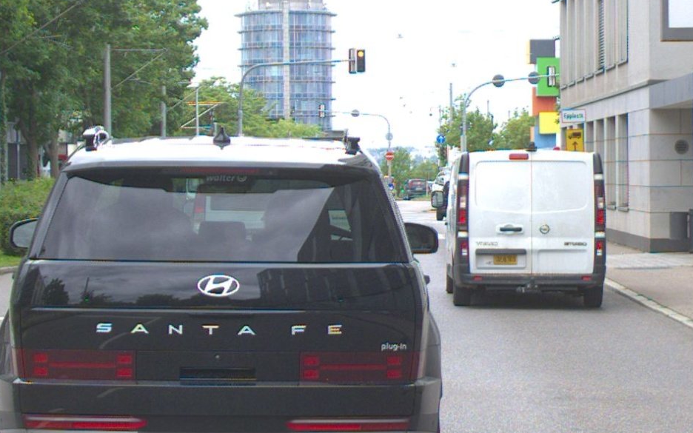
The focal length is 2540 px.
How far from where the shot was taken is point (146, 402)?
31.6 ft

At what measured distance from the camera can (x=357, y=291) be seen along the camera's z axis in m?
9.67

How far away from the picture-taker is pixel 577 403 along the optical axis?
18.3 meters

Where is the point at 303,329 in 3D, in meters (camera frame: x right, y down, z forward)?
(-0.16, 0.42, 9.60)

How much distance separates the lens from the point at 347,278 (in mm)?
9657

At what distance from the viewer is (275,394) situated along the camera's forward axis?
31.5 ft

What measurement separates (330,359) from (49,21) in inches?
2693

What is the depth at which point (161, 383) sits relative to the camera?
31.4 ft

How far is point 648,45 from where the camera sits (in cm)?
5493

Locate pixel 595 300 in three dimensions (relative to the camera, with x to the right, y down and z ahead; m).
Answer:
(3.22, 1.08, 32.75)

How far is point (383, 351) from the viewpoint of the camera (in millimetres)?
9725

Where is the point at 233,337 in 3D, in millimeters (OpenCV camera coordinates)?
(-427, 454, 9560)

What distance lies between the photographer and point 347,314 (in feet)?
31.7
